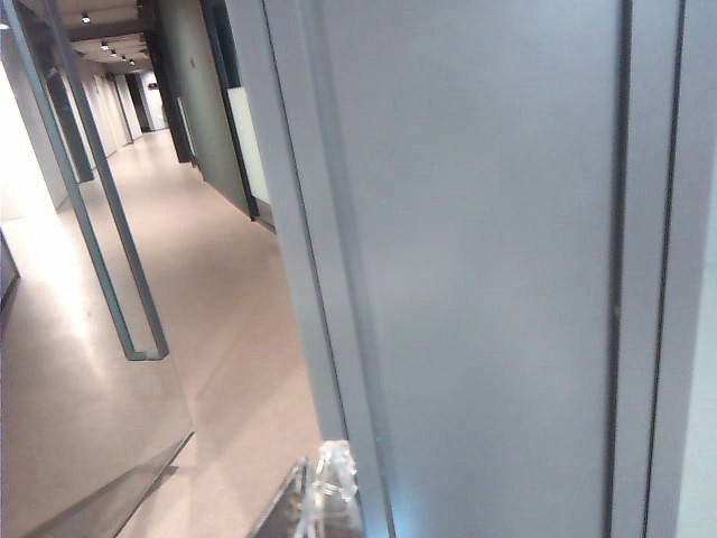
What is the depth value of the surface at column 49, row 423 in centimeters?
Around 206.4 cm.
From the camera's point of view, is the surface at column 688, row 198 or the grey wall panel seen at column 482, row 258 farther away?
The grey wall panel seen at column 482, row 258.
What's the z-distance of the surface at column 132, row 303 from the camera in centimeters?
Around 165.9 cm.
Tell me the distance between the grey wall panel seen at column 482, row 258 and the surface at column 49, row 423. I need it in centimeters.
Around 224.6 cm.
